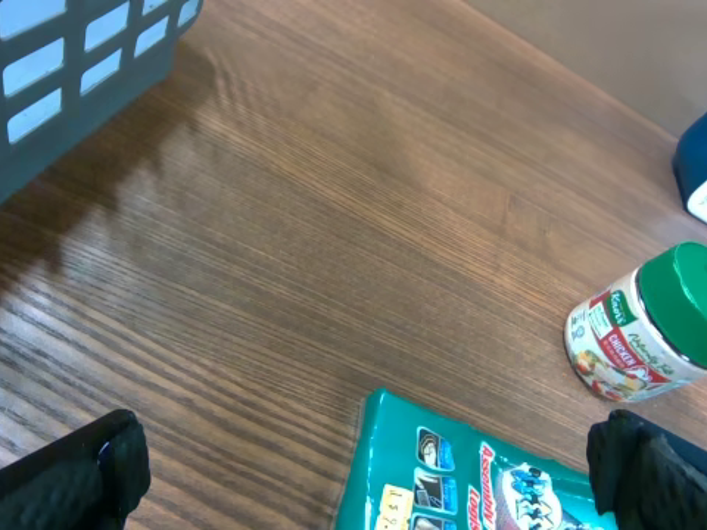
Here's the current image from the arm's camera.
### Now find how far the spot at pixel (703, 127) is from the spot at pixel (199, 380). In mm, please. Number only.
546

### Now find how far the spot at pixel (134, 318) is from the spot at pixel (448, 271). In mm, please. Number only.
172

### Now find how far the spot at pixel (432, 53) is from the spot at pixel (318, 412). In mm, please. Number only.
347

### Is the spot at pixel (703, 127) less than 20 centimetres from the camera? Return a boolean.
false

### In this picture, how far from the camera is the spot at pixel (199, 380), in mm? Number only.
199

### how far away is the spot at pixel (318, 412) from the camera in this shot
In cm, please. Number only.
21.0

